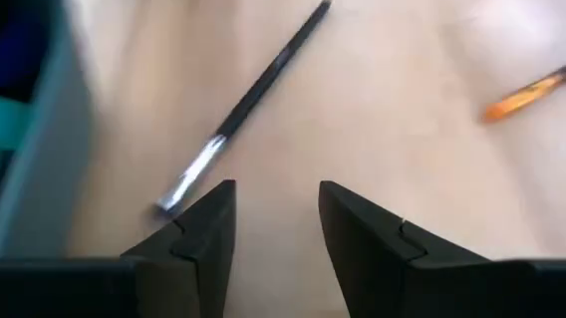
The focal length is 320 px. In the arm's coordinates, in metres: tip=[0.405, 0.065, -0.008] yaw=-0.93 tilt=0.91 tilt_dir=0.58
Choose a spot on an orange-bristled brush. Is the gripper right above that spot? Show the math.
Orange-bristled brush: pixel (533, 92)
Where the gripper would land: (279, 197)
Offset right in the image ≈ 0.112 m
Offset up in the image ≈ 0.049 m
Image right, in the arm's axes = (cos(yaw), sin(yaw)) = (cos(-0.93), sin(-0.93)) = (0.598, -0.802)
Image up, in the arm's axes = (-sin(yaw), cos(yaw)) = (0.802, 0.598)
Move = offset right · image right + offset up · image up = 0.112 · (0.598, -0.802) + 0.049 · (0.802, 0.598) = (0.106, -0.061) m
Goal = tip + move = (0.405, 0.065) + (0.106, -0.061) = (0.511, 0.004) m
Distance to move = √(0.106² + (-0.061)²) = 0.122 m
Lined up (within 0.02 m)? 0.122 ≥ 0.02, so no
